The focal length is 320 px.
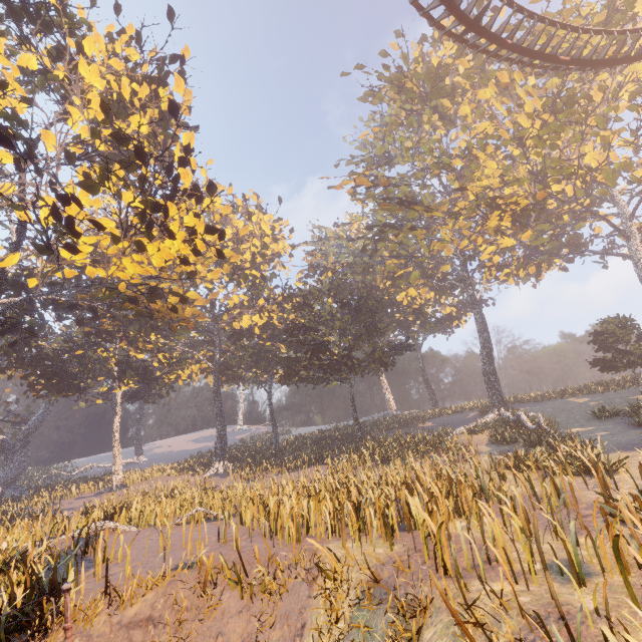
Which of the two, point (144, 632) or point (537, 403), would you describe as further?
point (537, 403)

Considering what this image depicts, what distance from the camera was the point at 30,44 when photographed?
16266mm

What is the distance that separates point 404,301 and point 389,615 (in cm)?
3700

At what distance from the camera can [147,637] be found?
6516 millimetres

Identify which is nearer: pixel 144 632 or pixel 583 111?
pixel 144 632

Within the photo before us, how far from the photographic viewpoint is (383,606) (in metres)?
6.07

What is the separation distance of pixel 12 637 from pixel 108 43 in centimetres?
3091

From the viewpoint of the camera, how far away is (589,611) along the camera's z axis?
4605 millimetres

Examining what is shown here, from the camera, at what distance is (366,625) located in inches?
235

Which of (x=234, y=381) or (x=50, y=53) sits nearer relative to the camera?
(x=50, y=53)

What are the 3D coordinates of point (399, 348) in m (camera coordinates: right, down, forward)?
(8.19, 2.87, 33.41)

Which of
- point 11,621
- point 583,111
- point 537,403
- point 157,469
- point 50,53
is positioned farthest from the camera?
point 157,469

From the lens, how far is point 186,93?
22000 mm

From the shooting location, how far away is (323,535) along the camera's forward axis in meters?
9.45

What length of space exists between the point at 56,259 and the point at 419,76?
34968 mm

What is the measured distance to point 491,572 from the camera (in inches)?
240

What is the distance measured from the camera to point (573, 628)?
432 centimetres

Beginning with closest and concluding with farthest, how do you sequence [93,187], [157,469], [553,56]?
[93,187]
[553,56]
[157,469]

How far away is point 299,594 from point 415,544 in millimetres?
3015

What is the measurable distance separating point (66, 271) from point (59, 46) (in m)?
11.9

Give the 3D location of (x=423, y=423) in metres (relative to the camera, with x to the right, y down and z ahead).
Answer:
(12.61, 12.61, 39.38)

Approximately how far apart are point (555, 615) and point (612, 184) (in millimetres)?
27385

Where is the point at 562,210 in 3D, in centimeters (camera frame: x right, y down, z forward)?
(2353, -1081, 3131)
